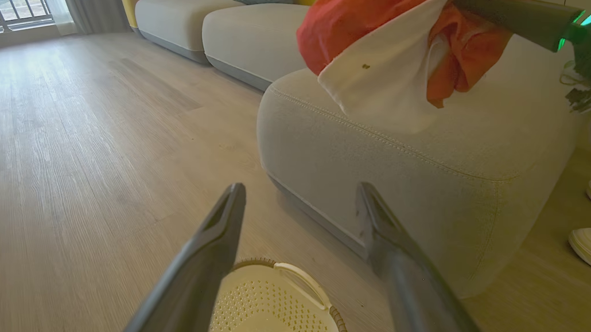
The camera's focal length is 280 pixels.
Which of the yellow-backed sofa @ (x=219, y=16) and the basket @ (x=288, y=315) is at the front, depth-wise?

the basket

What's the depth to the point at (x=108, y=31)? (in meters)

around 2.781 meters

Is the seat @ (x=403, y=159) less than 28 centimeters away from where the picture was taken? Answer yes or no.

no

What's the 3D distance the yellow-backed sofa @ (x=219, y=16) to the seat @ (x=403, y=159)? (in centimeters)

around 141.7 centimeters

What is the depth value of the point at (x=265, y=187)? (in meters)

around 0.858 meters

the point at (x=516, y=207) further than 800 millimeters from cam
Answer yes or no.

no

